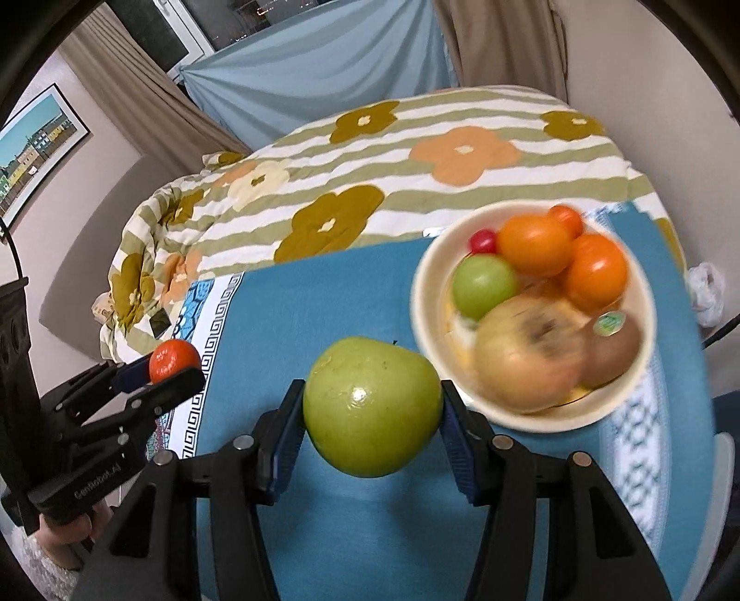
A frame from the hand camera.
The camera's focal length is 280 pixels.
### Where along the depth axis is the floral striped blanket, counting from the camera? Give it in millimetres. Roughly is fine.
Estimated at 654mm.

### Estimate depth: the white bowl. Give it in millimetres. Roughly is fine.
Its depth is about 229mm.

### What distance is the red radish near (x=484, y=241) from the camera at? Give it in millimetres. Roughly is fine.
Approximately 222mm.

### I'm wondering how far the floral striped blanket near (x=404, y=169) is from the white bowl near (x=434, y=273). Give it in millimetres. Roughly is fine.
I'd say 545mm.

